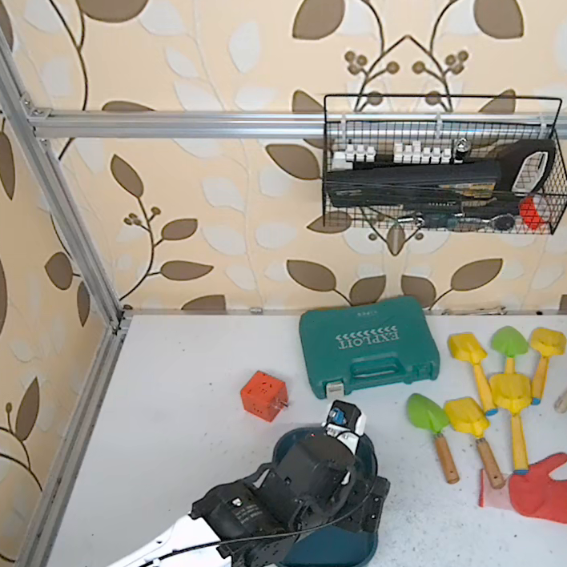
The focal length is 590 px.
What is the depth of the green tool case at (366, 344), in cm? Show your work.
Actual size ≈ 25.0 cm
Edges: (302, 355), (430, 334)
Apparent size = √((430 − 302)² + (355 − 334)²) = 130 px
Distance = focal length × actual size / apparent size = 590 × 25.0 / 130 = 113.5 cm
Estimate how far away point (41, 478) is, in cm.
102.1
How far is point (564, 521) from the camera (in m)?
0.925
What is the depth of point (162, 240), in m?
1.134
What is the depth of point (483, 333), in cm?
120.5
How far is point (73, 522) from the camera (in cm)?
96.1
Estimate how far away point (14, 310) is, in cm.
94.4
